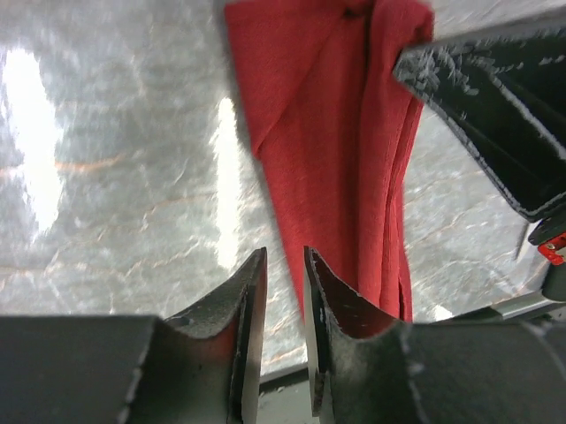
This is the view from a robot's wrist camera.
The distance from the camera to pixel column 18, row 140 comes out to 15.9 centimetres.
From where the picture was taken, pixel column 196, row 321 is about 7.4 centimetres away.
Relative to the camera, pixel column 475, row 23 sits at a depth of 24.5 centimetres.
